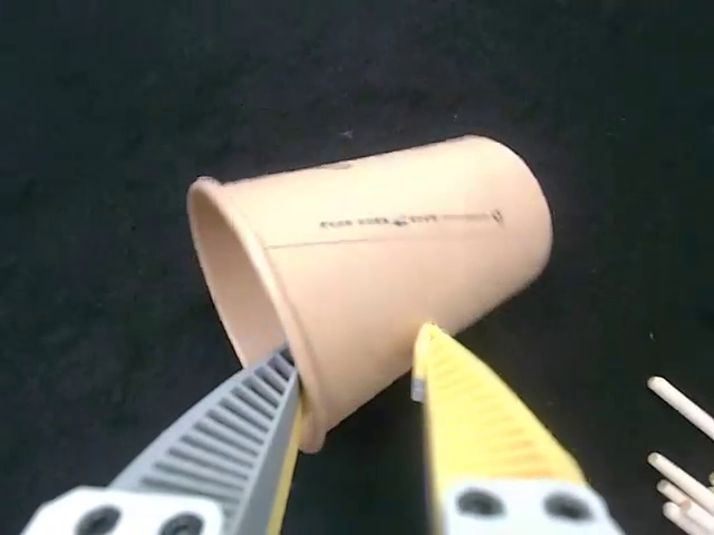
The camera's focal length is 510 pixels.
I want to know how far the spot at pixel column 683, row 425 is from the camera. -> 180 mm
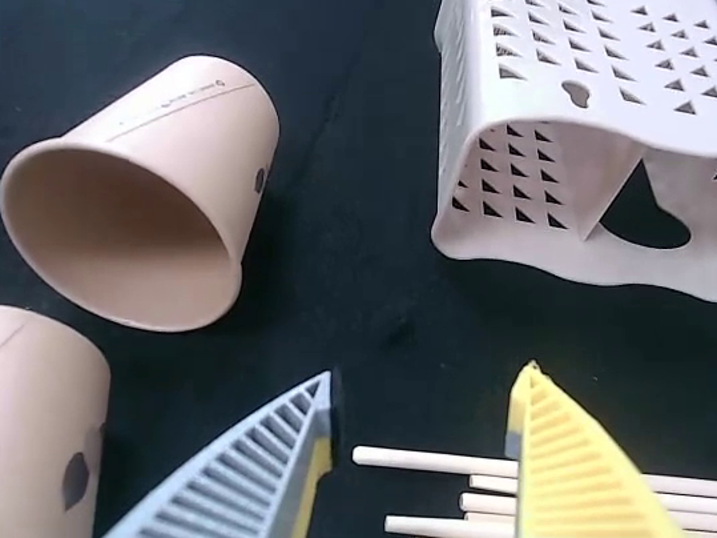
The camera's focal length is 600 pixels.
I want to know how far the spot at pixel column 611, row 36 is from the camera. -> 255 mm
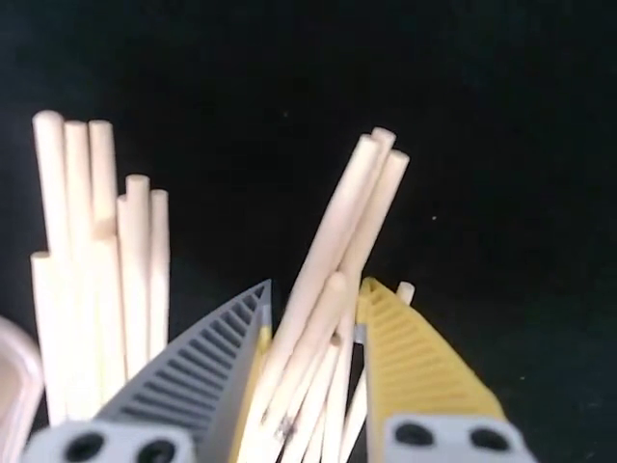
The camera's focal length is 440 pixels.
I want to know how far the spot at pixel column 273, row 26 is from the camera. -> 94 mm
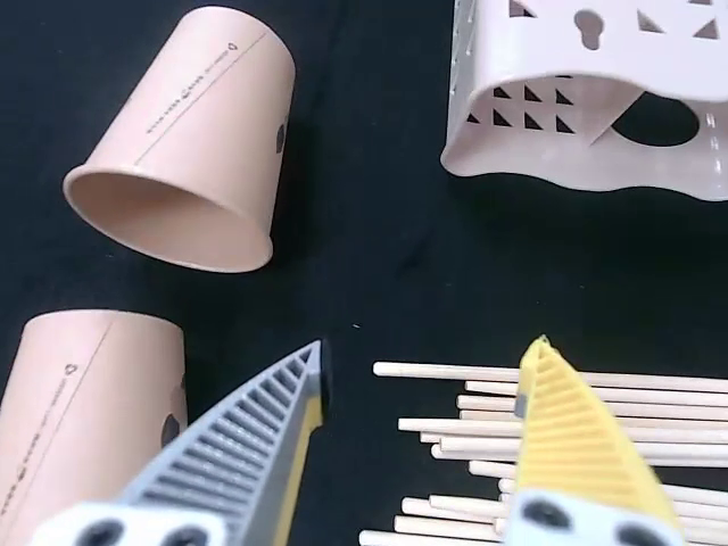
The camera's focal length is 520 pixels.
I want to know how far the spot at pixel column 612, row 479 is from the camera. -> 84 mm
